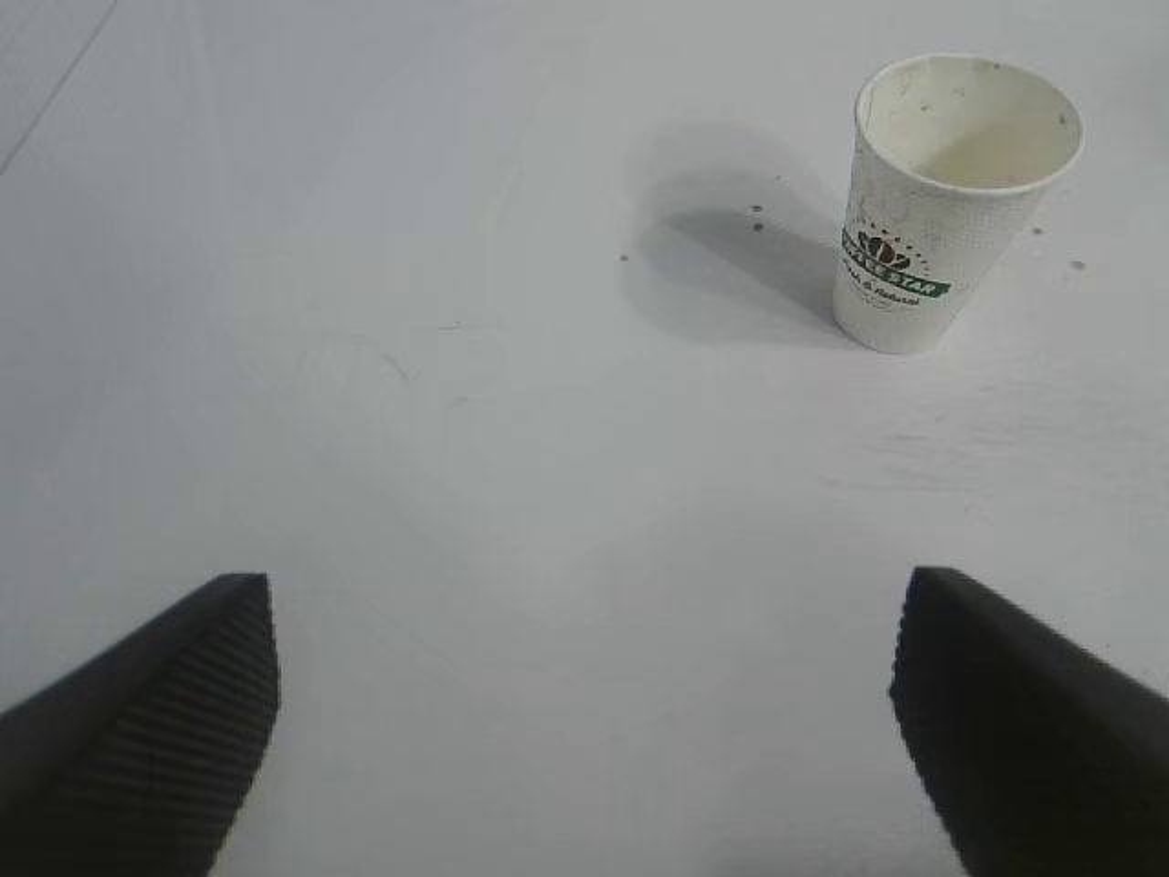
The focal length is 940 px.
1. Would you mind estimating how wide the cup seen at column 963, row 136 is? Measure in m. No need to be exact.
0.07 metres
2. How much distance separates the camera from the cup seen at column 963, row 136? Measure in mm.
406 millimetres
